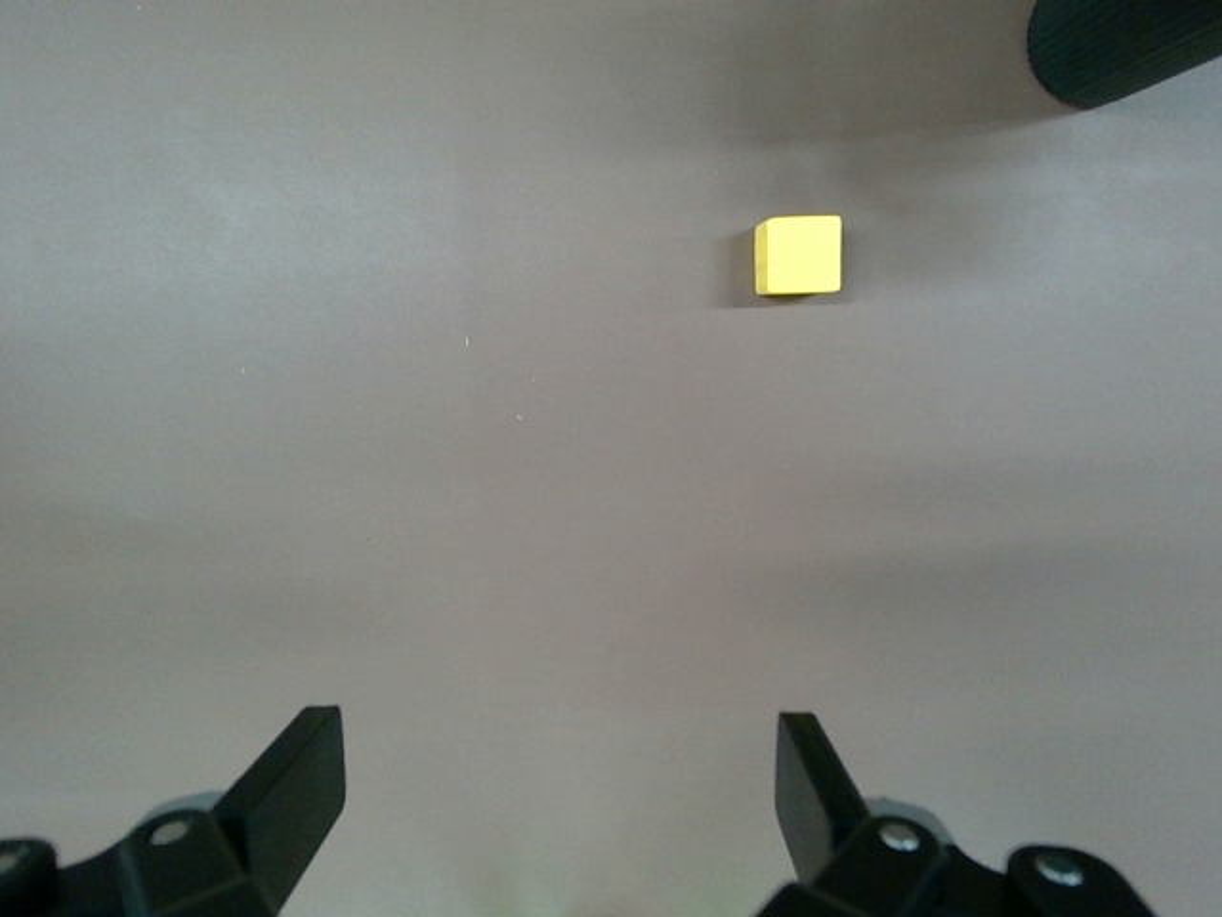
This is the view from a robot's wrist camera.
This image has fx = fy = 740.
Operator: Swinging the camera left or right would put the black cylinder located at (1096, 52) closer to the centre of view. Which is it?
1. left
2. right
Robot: 2
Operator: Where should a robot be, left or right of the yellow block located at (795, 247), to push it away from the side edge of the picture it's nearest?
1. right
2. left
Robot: 1
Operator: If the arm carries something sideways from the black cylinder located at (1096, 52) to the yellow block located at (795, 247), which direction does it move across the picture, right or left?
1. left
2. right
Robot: 1
